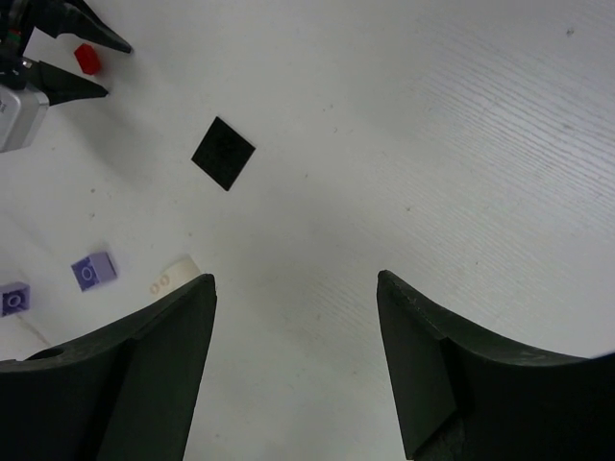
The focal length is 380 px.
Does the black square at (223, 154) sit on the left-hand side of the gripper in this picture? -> yes
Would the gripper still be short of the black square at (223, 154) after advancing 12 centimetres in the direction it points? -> yes
